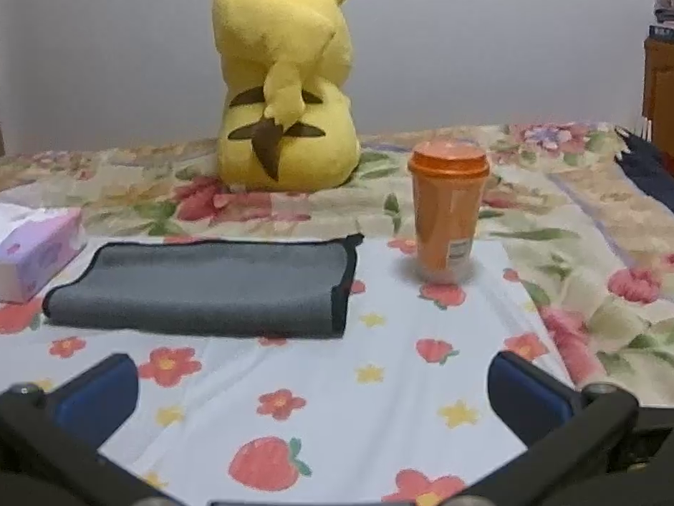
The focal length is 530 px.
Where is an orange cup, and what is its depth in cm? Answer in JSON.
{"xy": [450, 171], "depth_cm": 49.3}
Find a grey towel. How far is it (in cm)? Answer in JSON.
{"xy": [207, 287], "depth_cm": 52.7}
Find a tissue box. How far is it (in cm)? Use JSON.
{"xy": [8, 271], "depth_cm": 50.7}
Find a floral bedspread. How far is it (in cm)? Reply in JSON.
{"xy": [637, 304], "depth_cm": 51.0}
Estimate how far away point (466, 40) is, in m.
1.73
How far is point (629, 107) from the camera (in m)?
1.75
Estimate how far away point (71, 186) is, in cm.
96.7
